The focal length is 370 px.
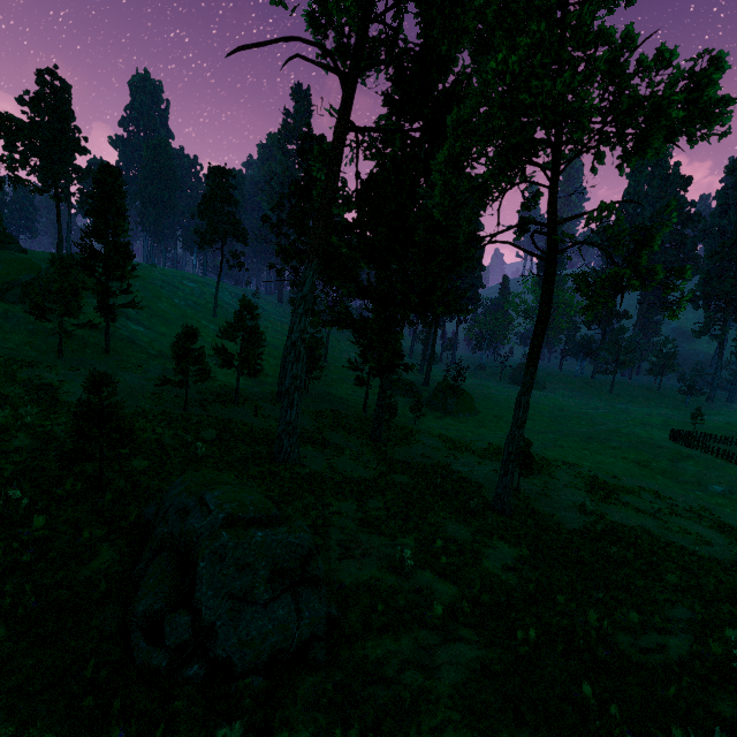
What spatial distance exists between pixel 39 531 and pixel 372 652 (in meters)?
7.68

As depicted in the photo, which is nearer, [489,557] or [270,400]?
[489,557]

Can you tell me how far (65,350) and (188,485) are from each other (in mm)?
32614

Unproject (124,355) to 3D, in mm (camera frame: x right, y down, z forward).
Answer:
(-23732, -1290, 35906)

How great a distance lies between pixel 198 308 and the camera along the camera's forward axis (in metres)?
66.7

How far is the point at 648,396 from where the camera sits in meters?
75.0

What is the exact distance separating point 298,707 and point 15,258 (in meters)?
50.6

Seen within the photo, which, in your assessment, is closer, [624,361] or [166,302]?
[166,302]

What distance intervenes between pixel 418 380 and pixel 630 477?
38.9m

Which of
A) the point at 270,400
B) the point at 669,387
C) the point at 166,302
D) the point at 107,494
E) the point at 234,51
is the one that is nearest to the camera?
the point at 107,494

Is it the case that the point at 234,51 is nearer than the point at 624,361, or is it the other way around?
the point at 234,51

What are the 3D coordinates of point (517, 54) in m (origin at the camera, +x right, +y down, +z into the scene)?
(4.72, -9.93, 11.66)

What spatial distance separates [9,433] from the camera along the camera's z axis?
42.3 feet

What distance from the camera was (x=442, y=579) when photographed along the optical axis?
1087 cm

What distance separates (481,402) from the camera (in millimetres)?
57312

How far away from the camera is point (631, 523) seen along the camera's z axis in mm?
22547

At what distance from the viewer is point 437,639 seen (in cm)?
779

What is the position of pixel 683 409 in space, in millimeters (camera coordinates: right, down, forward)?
(60095, 7800, 70312)

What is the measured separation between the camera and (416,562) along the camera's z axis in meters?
11.6

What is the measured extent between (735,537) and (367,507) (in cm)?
2361

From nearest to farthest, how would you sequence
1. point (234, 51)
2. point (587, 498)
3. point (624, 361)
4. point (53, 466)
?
point (53, 466)
point (234, 51)
point (587, 498)
point (624, 361)

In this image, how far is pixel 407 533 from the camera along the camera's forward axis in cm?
1354

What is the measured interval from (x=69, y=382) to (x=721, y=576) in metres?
38.9
